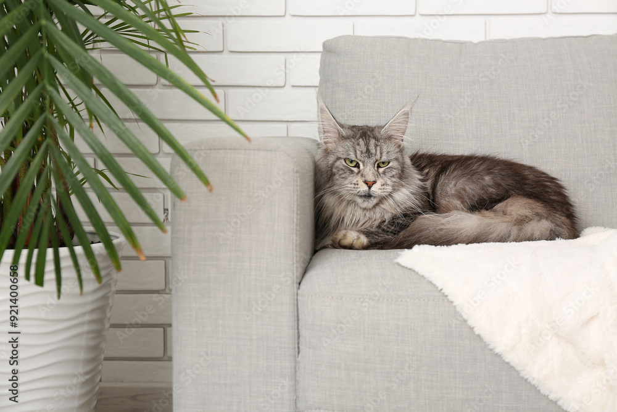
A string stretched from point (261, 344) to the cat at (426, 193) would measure 0.46 m.
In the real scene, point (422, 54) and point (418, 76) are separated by 0.05 m, point to point.
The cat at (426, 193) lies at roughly 1.08 m from the camera.
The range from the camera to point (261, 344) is 0.79 m.
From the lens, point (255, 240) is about 0.79 m away.
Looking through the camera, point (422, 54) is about 1.14 m away.
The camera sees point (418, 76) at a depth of 1.12 m.
